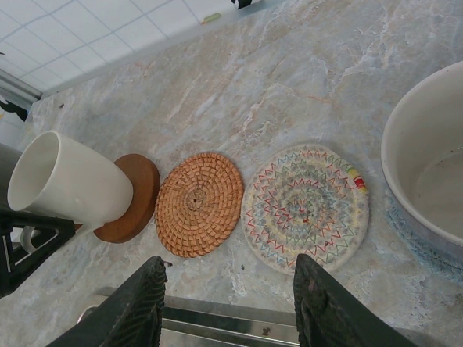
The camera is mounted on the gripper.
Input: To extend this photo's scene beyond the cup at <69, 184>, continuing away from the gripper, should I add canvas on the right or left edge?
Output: left
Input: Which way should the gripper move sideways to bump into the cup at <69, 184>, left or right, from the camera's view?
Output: left
